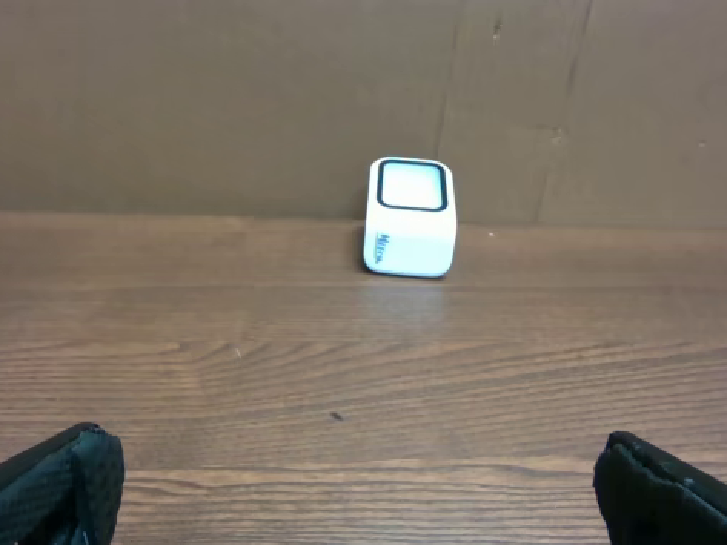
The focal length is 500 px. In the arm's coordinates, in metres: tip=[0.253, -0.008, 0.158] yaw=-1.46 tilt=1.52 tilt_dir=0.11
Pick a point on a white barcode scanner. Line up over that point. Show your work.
White barcode scanner: pixel (411, 215)
Spot straight below the gripper: below the picture
Gap right in the picture ≈ 0.064 m
Gap up in the picture ≈ 0.395 m
Picture right, in the arm's axes = (cos(yaw), sin(yaw)) = (cos(-1.46), sin(-1.46)) = (0.111, -0.994)
Picture up, in the arm's axes = (-sin(yaw), cos(yaw)) = (0.994, 0.111)
Move = gap right · picture right + gap up · picture up = 0.064 · (0.111, -0.994) + 0.395 · (0.994, 0.111) = (0.400, -0.020) m
New position = tip + move = (0.253, -0.008) + (0.400, -0.020) = (0.653, -0.028) m
Distance to move = √(0.400² + (-0.020)²) = 0.400 m
Lined up before the move (within 0.02 m)? 0.400 ≥ 0.02, so no
